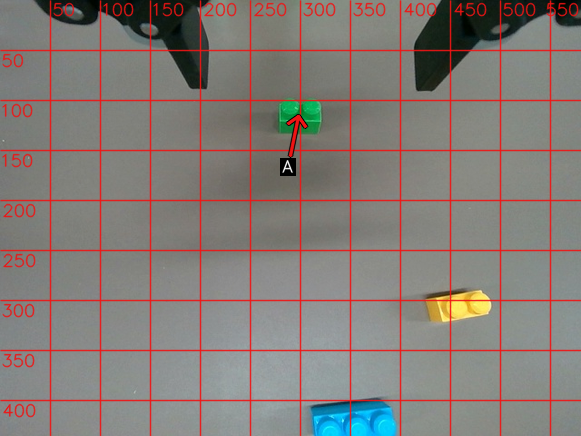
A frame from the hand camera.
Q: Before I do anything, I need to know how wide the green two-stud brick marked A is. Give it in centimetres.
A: 6.3
